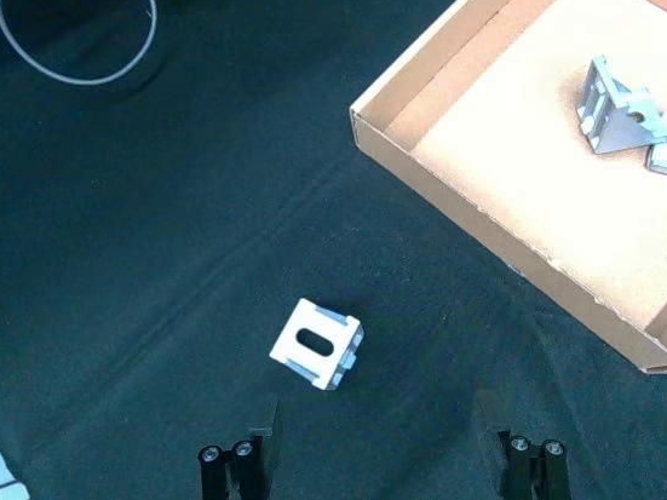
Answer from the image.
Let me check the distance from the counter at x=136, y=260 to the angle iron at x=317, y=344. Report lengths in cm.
11.9 centimetres
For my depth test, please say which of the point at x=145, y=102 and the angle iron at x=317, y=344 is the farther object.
The point at x=145, y=102
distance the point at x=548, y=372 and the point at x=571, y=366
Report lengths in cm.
1.2 centimetres
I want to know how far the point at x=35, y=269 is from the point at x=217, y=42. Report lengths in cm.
18.5 centimetres
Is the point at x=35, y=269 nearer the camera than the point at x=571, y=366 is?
No
